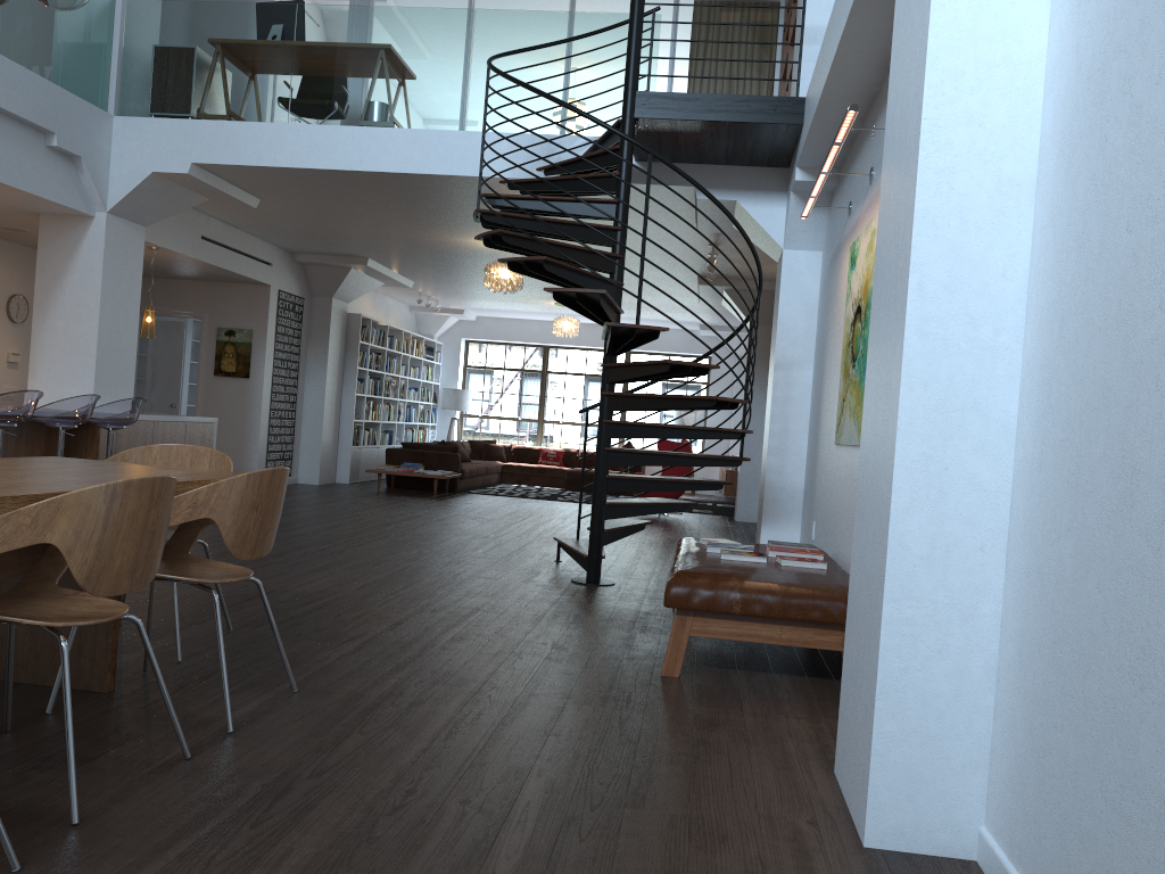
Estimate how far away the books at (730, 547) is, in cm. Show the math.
Endpoints: (706, 546), (754, 548)
Actual span ≈ 25.4 cm
Span in pixels = √((754 − 706)² + (548 − 546)²) = 48 px
Focal length ≈ 1010 px
Distance = focal length × actual span / span in pixels = 1010 × 25.4 / 48 = 534.5 cm
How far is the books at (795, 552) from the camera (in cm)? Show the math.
Endpoints: (766, 550), (824, 555)
Actual span ≈ 30.5 cm
Span in pixels = √((824 − 766)² + (555 − 550)²) = 58 px
Distance = focal length × actual span / span in pixels = 1010 × 30.5 / 58 = 531.1 cm
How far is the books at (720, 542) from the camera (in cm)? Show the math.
Endpoints: (699, 541), (741, 544)
Actual span ≈ 23.8 cm
Span in pixels = √((741 − 699)² + (544 − 541)²) = 42 px
Distance = focal length × actual span / span in pixels = 1010 × 23.8 / 42 = 572.3 cm
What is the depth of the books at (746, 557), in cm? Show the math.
Endpoints: (720, 554), (767, 557)
Actual span ≈ 23.2 cm
Span in pixels = √((767 − 720)² + (557 − 554)²) = 47 px
Distance = focal length × actual span / span in pixels = 1010 × 23.2 / 47 = 498.6 cm
